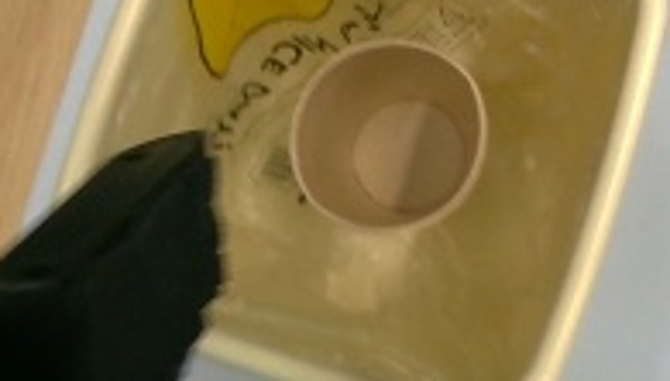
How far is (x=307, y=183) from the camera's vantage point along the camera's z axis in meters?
0.286

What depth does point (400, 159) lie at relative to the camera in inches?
14.05

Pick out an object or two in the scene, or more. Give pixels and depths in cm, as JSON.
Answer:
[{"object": "brown paper cup", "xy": [386, 135], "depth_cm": 35.7}]

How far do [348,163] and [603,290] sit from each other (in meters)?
0.134

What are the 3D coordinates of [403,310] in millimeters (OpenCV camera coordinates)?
(33, 56, 353)

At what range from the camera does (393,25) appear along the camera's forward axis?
1.046ft

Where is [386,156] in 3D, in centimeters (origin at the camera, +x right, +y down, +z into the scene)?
(2.6, -1.7, 35.8)

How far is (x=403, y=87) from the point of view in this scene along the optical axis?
0.333 m

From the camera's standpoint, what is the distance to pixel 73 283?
0.223 ft

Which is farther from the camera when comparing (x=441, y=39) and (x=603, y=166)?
(x=441, y=39)

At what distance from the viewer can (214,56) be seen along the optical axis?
28.4cm

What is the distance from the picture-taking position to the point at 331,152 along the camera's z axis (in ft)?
1.080

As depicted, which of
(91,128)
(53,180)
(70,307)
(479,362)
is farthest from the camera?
(53,180)

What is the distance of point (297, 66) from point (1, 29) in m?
0.198

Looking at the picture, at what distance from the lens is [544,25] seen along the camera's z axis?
11.21 inches

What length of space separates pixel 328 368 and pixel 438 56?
0.406ft

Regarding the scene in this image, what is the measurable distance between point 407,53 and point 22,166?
0.796 ft

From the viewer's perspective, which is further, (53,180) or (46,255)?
(53,180)
